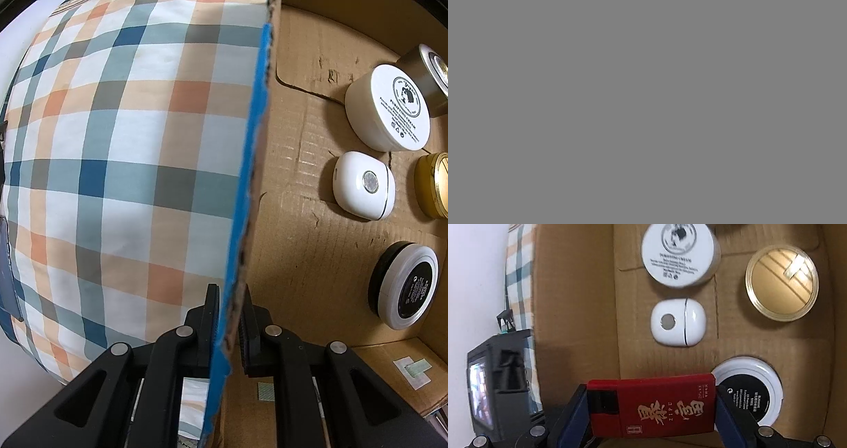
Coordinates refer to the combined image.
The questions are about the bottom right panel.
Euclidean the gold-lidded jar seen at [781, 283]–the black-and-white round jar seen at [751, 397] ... 0.10 m
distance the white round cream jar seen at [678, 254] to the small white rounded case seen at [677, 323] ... 0.06 m
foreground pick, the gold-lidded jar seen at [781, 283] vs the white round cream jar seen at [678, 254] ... the gold-lidded jar
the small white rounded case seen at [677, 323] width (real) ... 0.06 m
